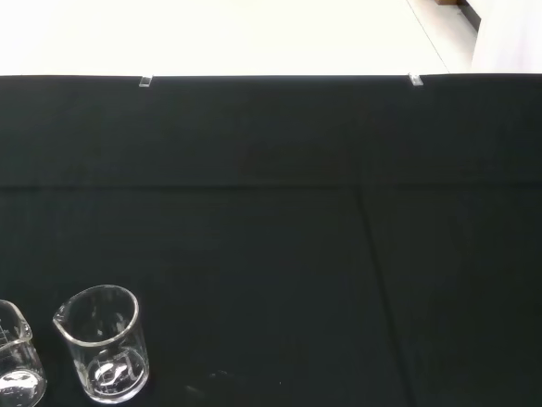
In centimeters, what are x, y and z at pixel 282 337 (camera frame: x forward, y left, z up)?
(59.9, -1.2, -14.1)

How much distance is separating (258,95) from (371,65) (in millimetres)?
1142

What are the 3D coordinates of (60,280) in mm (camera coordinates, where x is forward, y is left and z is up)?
(657, 240, -88)

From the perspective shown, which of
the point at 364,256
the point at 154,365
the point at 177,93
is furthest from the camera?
the point at 177,93

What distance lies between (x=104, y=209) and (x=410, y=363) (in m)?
0.431

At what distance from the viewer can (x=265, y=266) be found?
67.6 cm

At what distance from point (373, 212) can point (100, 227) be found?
35.5 cm

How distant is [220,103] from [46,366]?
53.4 centimetres

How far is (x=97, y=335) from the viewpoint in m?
0.543

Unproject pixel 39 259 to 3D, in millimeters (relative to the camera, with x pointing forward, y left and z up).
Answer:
(683, 275, -66)

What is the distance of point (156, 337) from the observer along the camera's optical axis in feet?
1.964

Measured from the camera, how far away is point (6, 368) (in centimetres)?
55.8

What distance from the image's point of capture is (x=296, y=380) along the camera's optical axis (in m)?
0.559

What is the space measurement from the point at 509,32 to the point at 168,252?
3.836ft

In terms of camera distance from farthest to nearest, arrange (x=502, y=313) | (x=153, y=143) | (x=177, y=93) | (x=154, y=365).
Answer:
(x=177, y=93) → (x=153, y=143) → (x=502, y=313) → (x=154, y=365)

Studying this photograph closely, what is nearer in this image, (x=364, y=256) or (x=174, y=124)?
(x=364, y=256)

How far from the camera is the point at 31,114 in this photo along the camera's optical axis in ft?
3.045

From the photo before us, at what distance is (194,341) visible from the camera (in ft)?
1.948

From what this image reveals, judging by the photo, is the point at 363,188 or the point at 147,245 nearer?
the point at 147,245

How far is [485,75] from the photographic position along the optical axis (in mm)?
1049

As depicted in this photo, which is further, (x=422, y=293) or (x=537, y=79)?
(x=537, y=79)

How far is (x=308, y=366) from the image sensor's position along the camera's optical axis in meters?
0.571

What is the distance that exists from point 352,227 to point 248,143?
23.7cm
